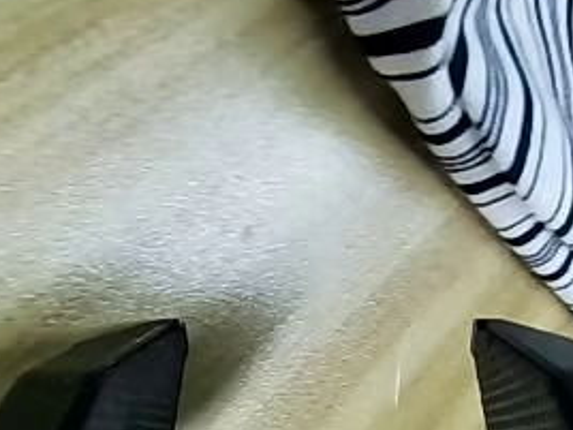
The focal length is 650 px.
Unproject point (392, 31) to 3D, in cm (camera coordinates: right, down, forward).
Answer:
(1.8, -3.0, 11.2)

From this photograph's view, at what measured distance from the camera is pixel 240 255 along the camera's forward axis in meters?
0.11

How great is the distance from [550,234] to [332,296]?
5.9 centimetres

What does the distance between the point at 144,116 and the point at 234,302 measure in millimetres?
33

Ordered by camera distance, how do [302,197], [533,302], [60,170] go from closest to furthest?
[60,170] → [302,197] → [533,302]

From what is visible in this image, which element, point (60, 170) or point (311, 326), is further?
point (311, 326)

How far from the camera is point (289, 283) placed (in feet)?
0.39

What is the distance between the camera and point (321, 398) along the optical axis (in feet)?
0.40

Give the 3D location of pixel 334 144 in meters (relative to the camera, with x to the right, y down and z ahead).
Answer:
(0.009, -0.013, 0.122)

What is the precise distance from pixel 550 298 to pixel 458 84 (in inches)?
2.64

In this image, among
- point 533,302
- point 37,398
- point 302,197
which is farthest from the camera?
point 533,302

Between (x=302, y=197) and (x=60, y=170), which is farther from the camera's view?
(x=302, y=197)

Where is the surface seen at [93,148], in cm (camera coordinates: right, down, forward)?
(-2.7, -0.9, 9.7)

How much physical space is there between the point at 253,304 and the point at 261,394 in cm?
1.6

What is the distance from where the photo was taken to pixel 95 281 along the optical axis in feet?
0.32

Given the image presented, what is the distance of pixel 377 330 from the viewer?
12.8cm

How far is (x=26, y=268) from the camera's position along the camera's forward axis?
0.09 m

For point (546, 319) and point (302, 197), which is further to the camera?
point (546, 319)

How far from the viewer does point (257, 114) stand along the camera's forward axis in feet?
0.37

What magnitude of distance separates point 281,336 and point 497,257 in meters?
0.06

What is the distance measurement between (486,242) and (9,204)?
9.9 centimetres

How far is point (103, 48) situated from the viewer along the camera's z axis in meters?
0.10

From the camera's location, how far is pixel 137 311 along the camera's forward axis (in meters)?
0.10
